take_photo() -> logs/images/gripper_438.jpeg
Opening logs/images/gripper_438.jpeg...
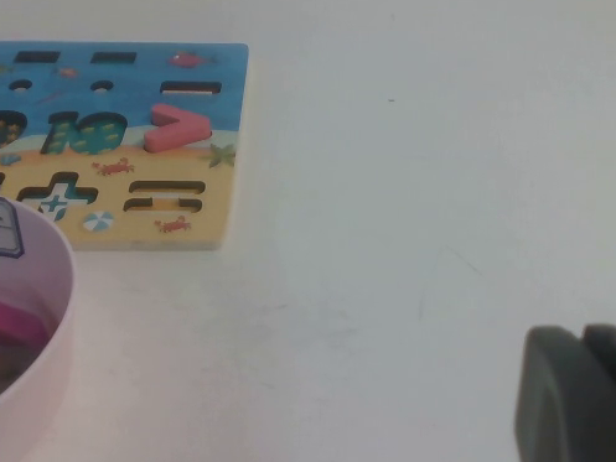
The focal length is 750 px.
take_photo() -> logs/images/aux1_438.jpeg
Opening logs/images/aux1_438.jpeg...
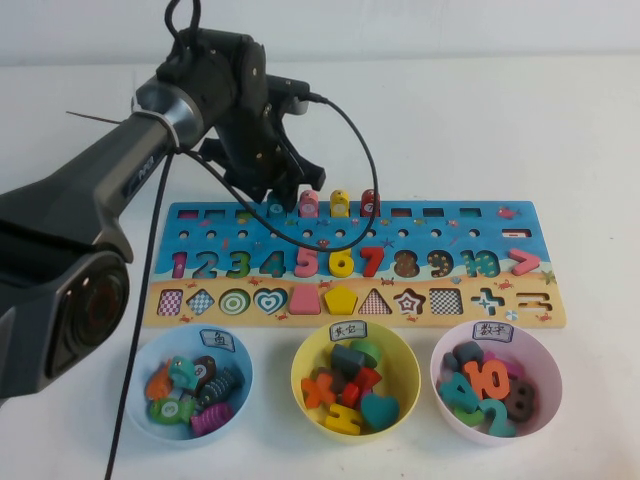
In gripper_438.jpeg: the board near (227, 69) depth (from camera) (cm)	44.5
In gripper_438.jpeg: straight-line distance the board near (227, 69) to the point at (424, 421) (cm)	26.1
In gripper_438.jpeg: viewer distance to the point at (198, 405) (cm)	27.2
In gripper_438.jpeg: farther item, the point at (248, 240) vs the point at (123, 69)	point at (123, 69)
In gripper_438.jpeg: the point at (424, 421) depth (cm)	26.1
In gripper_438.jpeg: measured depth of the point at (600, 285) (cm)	30.8
